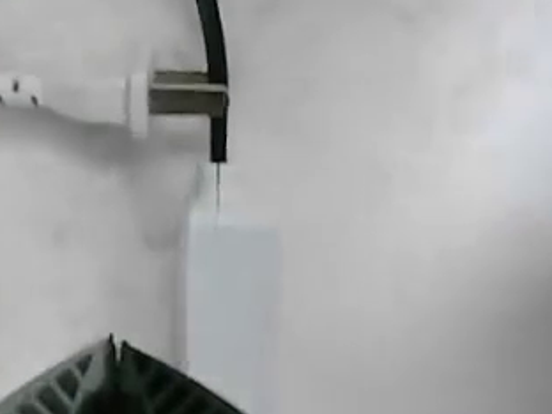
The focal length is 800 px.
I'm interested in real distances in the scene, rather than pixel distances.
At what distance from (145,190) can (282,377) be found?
0.197 feet

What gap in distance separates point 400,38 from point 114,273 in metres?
0.082

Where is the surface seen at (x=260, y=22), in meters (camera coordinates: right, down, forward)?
(-0.003, -0.038, 0.167)

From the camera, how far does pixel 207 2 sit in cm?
15.6

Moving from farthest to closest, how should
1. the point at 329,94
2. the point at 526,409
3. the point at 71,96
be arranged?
1. the point at 526,409
2. the point at 329,94
3. the point at 71,96

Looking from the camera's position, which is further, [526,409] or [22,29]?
[526,409]

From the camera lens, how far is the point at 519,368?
0.206 m

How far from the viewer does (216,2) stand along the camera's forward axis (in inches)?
6.25

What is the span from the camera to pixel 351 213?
18.6 centimetres

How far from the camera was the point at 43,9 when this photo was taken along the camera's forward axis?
0.161 metres

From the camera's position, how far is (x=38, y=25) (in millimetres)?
162

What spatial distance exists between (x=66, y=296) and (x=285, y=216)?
5.5cm

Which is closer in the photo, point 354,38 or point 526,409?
point 354,38

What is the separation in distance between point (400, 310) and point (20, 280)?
91 mm

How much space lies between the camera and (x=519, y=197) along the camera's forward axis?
18.8cm

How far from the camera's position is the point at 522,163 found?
18.5 cm

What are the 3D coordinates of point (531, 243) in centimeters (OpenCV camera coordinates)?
(5.8, 0.8, 19.3)
